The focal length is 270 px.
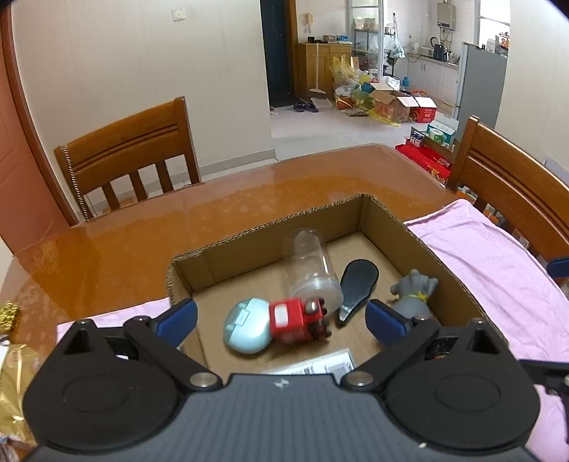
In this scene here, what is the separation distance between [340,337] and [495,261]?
0.920 ft

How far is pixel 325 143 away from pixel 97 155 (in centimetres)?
211.0

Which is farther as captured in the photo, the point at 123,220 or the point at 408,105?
the point at 408,105

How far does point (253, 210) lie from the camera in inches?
16.87

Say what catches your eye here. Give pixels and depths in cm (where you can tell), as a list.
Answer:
- pale blue rounded case (245,329): 24.0 cm
- clear plastic jar (311,265)

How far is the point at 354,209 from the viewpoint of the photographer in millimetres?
329

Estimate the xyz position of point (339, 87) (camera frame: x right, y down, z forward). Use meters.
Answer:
(0.796, -2.084, 3.168)

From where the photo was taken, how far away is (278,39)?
2986 mm

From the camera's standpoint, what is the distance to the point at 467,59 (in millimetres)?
1269

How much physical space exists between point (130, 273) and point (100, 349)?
32.7 cm

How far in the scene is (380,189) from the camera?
17.88 inches

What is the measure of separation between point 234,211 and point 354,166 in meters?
0.267

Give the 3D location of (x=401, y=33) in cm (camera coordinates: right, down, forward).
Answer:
(202.8, -346.8, 311.7)

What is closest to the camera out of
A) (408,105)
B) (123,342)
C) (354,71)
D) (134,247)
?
(123,342)

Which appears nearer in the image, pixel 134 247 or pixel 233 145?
pixel 134 247

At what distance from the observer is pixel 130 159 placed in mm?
599

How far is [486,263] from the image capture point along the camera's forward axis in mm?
306

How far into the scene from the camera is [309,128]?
2.634 metres
